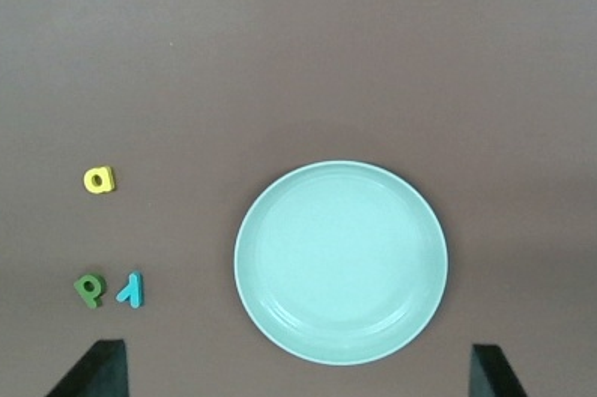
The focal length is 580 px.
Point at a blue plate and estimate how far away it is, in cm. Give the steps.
Pixel: (340, 248)
Edge pixels: (235, 263), (447, 263)
Size in the image = 447 - 235 = 212 px
True size ≈ 19.8 cm
Depth = focal length * true size / size in the image = 580 * 19.8 / 212 = 54.2 cm
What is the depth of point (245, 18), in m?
0.533
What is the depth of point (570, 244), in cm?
55.7
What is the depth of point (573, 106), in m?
0.538
